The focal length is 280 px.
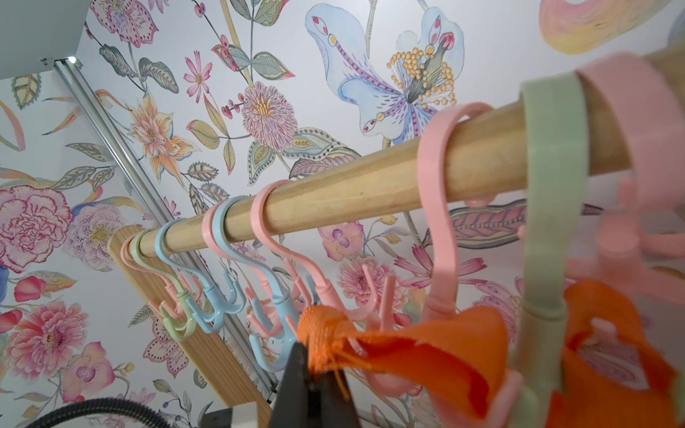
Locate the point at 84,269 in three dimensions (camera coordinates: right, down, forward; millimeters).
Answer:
(-556, 113, 555)

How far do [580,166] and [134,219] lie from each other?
79.2 cm

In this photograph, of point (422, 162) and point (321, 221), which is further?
point (321, 221)

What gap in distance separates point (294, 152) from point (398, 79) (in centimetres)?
17.0

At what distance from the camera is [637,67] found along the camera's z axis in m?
0.08

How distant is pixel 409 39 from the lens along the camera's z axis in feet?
0.84

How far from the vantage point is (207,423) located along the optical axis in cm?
21.6

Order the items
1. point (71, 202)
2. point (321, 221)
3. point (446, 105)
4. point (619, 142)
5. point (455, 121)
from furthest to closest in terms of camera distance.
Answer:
point (71, 202)
point (446, 105)
point (321, 221)
point (455, 121)
point (619, 142)

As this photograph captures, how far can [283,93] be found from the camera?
0.35m

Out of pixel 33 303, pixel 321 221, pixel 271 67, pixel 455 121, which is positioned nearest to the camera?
pixel 455 121

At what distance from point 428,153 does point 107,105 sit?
75.9 centimetres

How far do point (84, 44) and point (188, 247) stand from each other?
58.0 cm

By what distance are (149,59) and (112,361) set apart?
0.59 metres

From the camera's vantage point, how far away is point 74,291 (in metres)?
0.54

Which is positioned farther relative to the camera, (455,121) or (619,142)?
(455,121)

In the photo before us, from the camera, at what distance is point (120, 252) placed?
0.33 m

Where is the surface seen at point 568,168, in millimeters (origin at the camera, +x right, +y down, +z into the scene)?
(61, -12, 85)

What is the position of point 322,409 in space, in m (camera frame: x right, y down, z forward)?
(-0.005, 0.044, 0.071)

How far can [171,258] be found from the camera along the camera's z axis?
263 millimetres

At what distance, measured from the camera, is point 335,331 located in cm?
9.3

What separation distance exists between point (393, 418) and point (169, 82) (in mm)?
727

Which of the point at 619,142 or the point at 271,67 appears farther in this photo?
the point at 271,67

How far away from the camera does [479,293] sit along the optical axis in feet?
1.21
